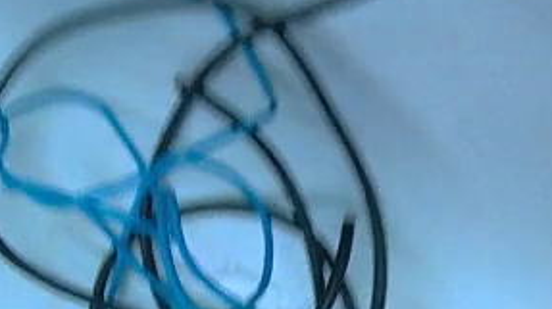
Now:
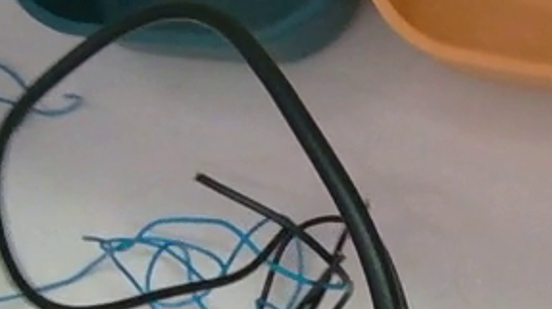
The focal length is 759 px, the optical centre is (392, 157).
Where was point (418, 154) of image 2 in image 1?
out of view
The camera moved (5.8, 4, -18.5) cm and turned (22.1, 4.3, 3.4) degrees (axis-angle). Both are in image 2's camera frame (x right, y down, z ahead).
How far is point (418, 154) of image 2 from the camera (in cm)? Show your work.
In image 1: out of view, so can't triangulate
Depth ~ 35.0 cm
